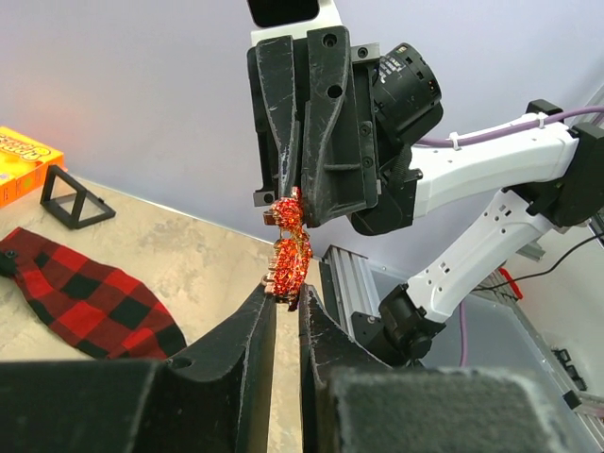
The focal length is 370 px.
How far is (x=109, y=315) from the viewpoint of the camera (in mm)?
459

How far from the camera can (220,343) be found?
0.277 feet

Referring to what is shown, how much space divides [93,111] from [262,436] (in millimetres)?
695

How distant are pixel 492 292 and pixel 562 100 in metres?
0.524

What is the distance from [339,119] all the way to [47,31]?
60.7 centimetres

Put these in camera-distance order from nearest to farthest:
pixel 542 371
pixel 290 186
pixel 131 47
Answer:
pixel 290 186
pixel 131 47
pixel 542 371

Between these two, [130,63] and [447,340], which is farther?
[447,340]

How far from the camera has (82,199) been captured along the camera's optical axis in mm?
529

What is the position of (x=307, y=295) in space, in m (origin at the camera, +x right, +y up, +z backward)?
(0.000, -0.022, -0.123)

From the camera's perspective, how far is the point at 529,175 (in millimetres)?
378

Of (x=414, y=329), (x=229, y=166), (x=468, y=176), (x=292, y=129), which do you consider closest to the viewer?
(x=292, y=129)

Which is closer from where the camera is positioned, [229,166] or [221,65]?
[221,65]

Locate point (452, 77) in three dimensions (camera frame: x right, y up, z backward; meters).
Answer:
(0.260, 0.273, -0.657)

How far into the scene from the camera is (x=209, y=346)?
8.3cm

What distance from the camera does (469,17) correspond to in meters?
0.605

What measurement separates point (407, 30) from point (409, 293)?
17.05 inches

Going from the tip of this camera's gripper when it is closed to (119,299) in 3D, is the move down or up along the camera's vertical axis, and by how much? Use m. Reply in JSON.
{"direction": "down", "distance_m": 0.068}

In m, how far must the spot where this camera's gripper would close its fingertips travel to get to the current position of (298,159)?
0.057

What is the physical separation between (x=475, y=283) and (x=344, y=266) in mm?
339

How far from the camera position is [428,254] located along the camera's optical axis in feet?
2.856

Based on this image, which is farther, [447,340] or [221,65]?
[447,340]

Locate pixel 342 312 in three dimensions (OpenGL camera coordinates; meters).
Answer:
(0.063, -0.155, -0.684)

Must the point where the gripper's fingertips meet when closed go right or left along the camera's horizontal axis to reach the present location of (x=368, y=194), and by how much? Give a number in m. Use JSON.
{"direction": "right", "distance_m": 0.043}

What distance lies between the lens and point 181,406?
0.045m

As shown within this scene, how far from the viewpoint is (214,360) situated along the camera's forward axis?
7.3 cm

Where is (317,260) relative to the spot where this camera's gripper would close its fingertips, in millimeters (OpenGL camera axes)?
(30, -45, -685)

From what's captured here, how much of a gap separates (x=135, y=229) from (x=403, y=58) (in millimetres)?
507
